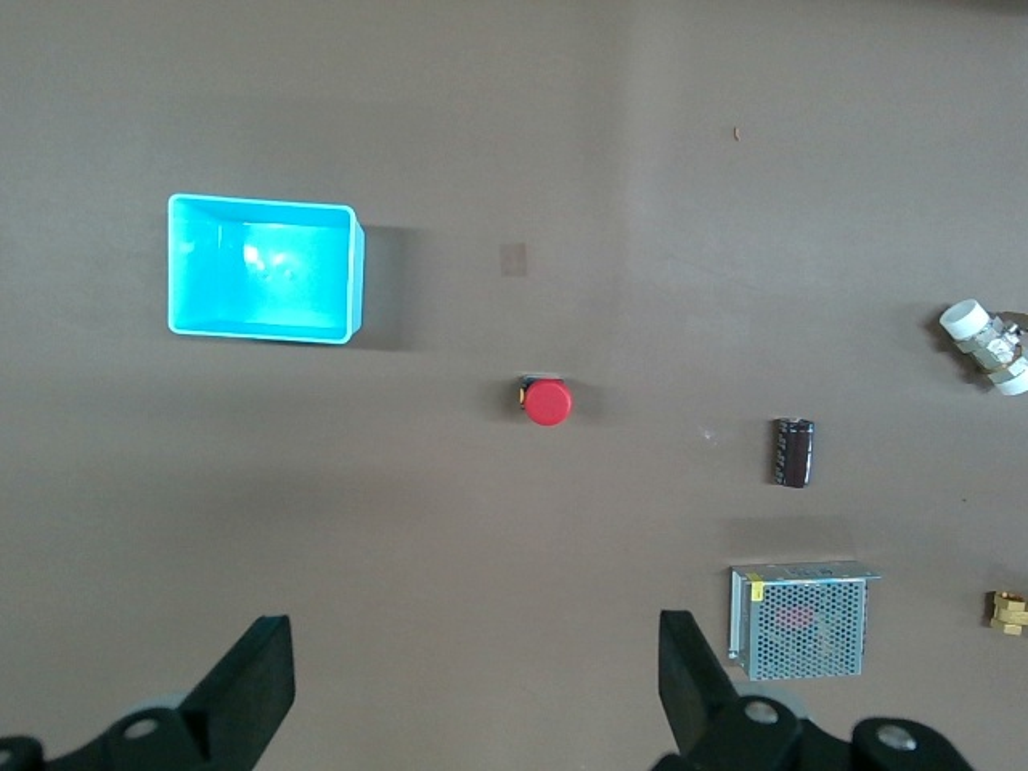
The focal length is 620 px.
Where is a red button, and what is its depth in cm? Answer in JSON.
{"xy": [546, 400], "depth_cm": 51.0}
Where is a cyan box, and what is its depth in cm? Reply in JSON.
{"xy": [261, 270], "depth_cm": 56.0}
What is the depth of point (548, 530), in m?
0.600
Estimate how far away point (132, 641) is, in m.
0.599
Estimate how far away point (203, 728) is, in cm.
11.1
